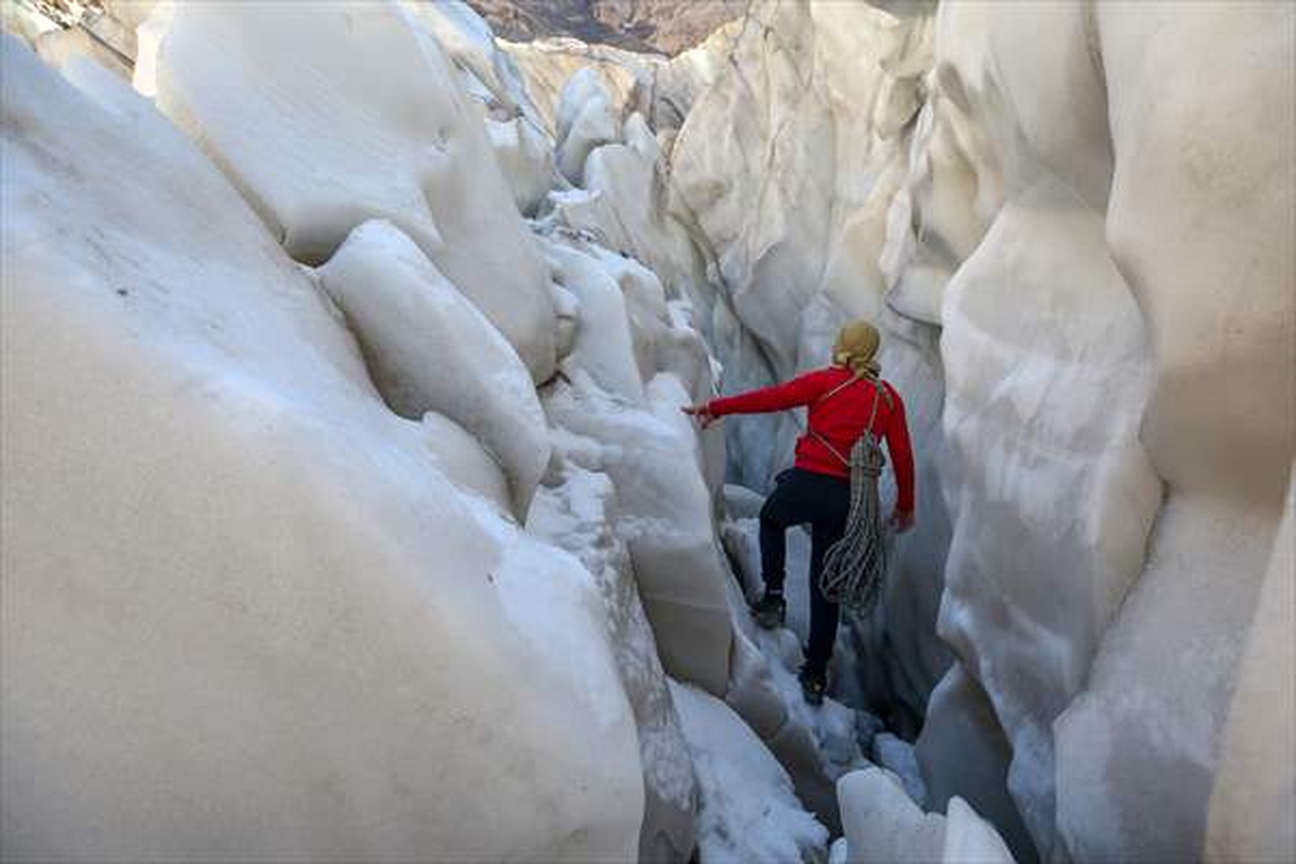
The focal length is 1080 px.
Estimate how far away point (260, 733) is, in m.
2.373
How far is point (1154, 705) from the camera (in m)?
3.351
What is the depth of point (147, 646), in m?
2.338
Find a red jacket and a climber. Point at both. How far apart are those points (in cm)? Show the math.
Red jacket: at (834, 422), depth ≈ 488.3 cm
Climber: at (821, 474), depth ≈ 497.7 cm
Offset across the image ≈ 24.2 cm
Depth offset = 497.7 - 488.3 = 9.4 cm
Distance = √(offset across the image² + depth offset²) = √(24.2² + 9.4²) = 26.0 cm
